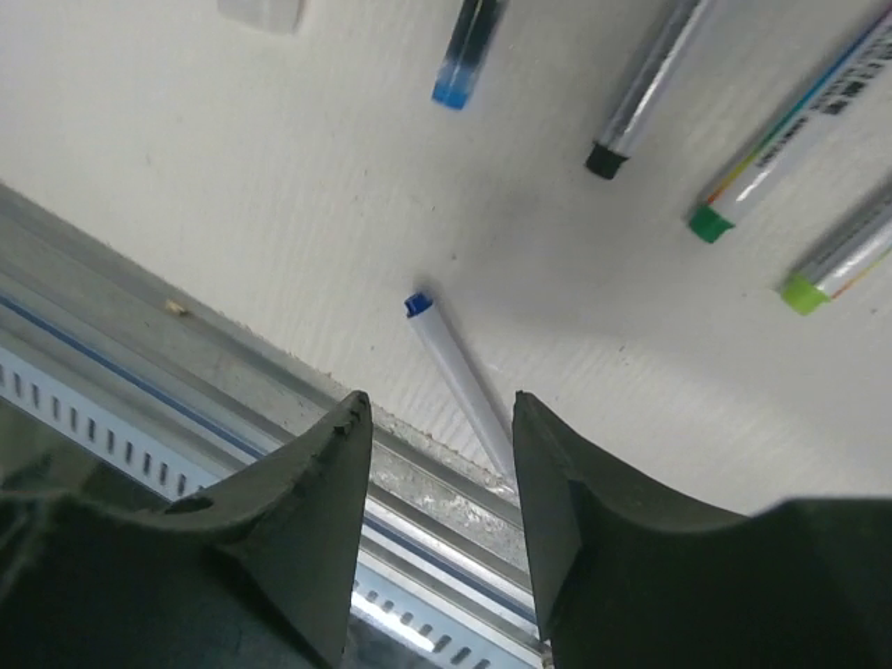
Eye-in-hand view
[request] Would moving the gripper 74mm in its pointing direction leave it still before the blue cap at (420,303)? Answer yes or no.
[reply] No.
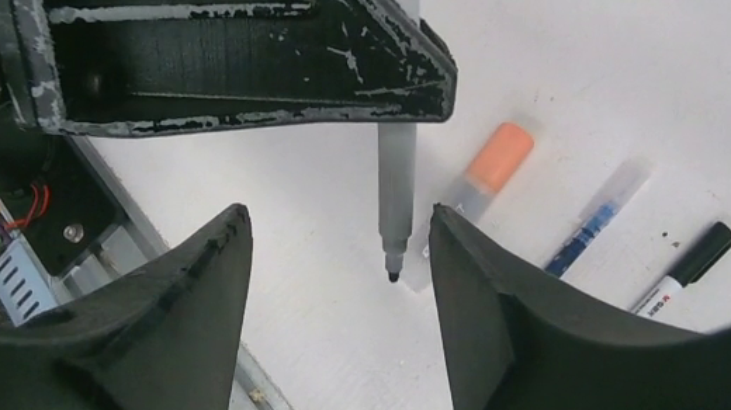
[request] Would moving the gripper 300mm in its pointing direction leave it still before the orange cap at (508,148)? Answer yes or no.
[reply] No.
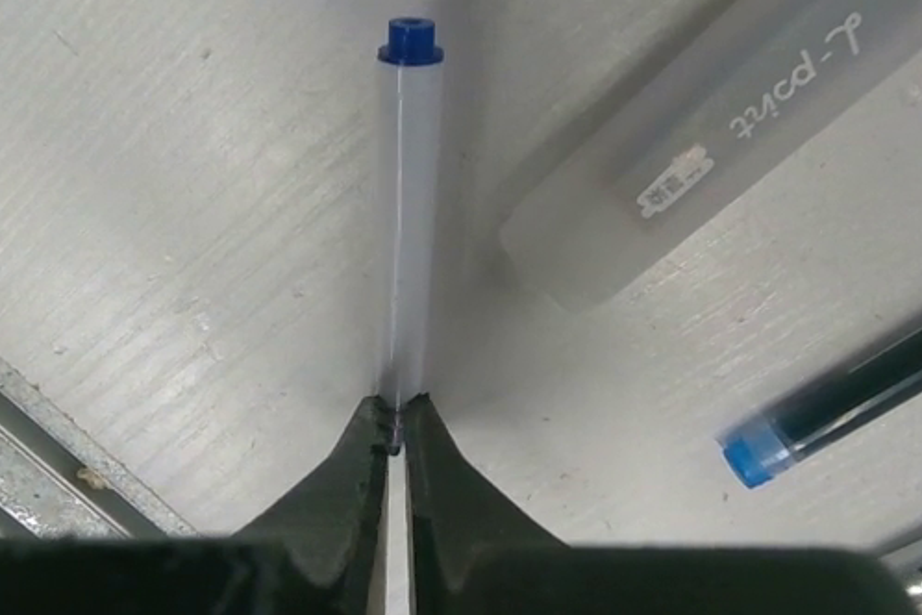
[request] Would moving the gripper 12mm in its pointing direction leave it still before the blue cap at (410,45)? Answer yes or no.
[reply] Yes.
